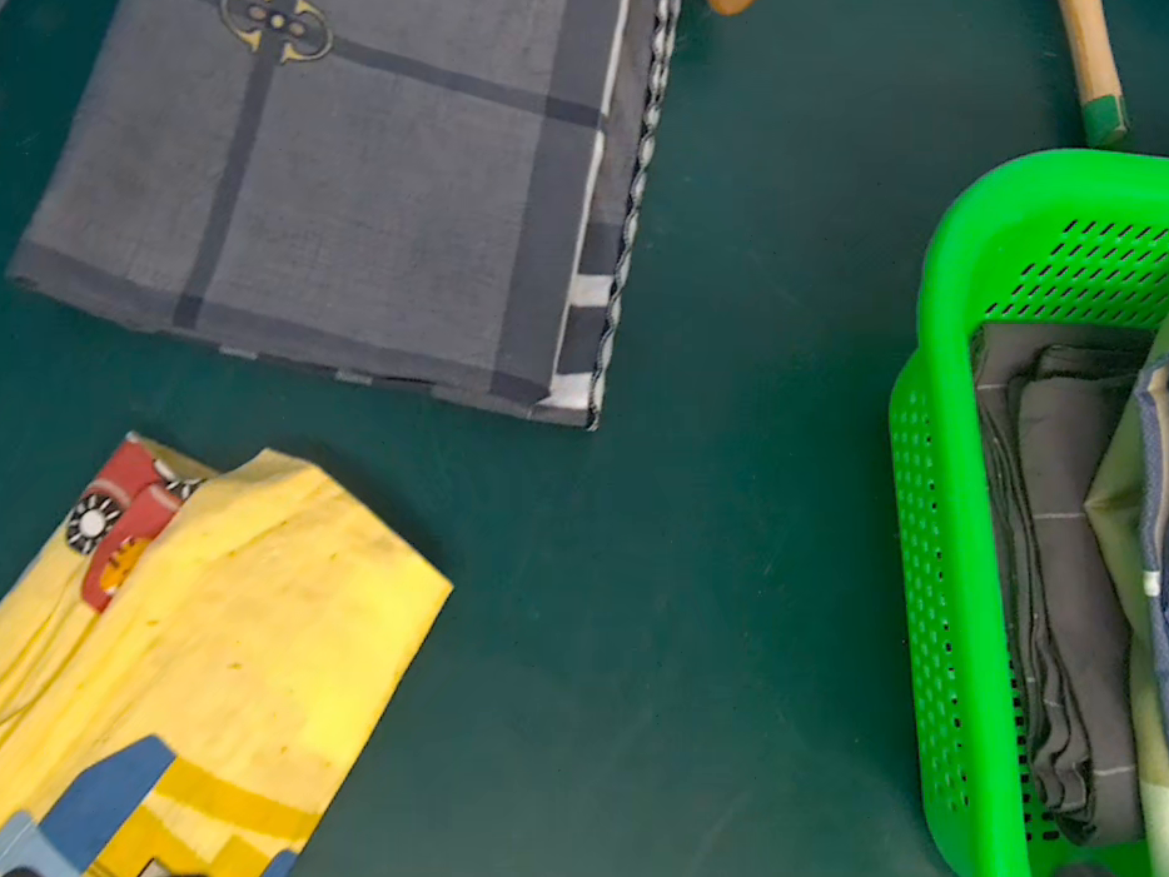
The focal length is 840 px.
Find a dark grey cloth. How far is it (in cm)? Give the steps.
Location: (331, 157)
Opposite edges: (114, 19), (593, 181)
Size in pixels = √((593 - 114)² + (181 - 19)²) = 506 px
Actual size ≈ 18.3 cm
Distance from the camera = focal length · actual size / size in pixels = 840 · 18.3 / 506 = 30.4 cm
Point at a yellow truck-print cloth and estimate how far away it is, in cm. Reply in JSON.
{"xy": [139, 735], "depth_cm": 25.5}
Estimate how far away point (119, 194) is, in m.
0.296
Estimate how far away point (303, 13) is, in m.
0.319
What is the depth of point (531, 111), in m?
0.330
